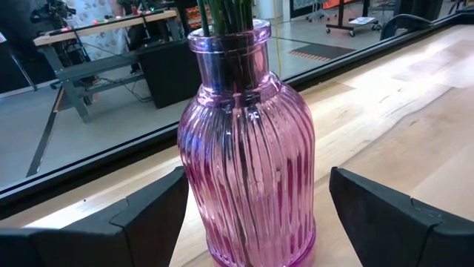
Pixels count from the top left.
The purple vase @ [246, 133] is located 2.8 cm from the end effector's fingertips.
